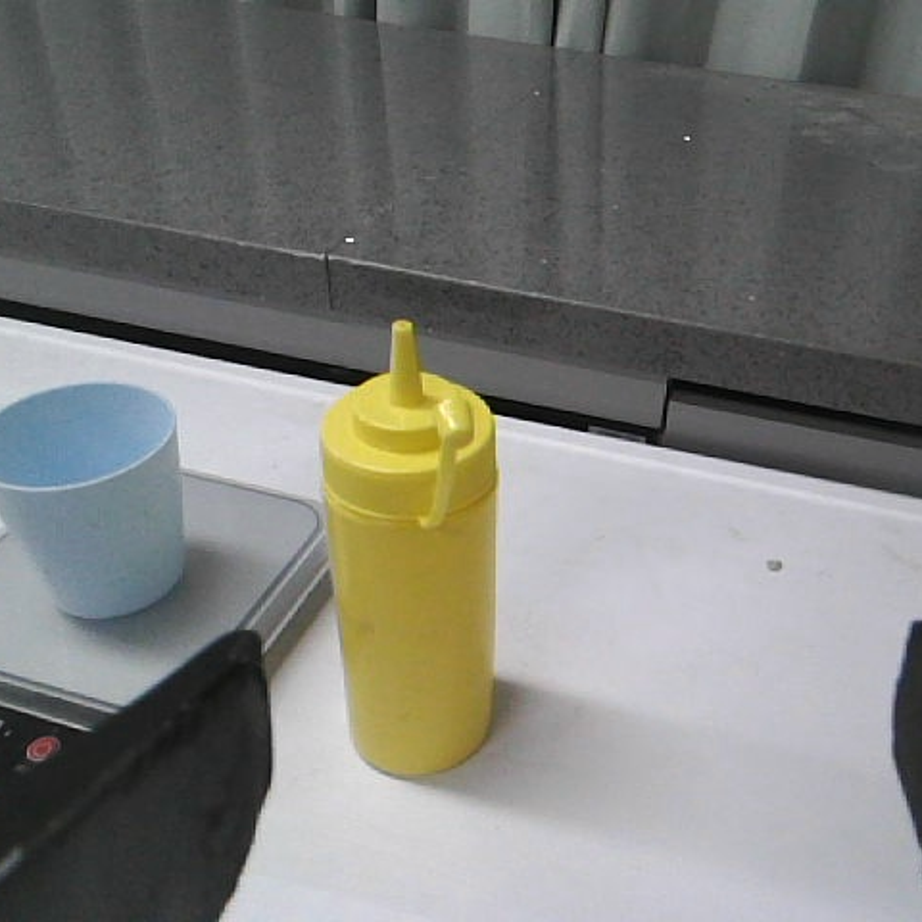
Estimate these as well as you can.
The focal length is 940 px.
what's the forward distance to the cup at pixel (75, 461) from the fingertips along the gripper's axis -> 28.3 centimeters
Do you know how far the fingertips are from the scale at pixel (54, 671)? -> 35.6 centimeters
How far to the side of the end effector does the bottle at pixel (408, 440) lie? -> 6.2 centimeters left
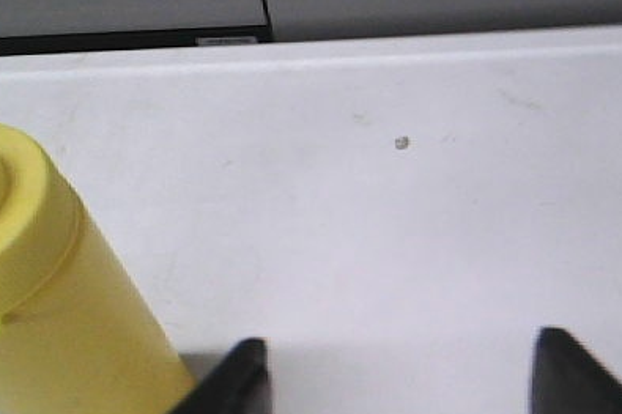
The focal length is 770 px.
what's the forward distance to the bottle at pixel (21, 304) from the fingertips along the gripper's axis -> 8.8 centimeters
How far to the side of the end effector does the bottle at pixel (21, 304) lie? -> 10.6 centimeters left
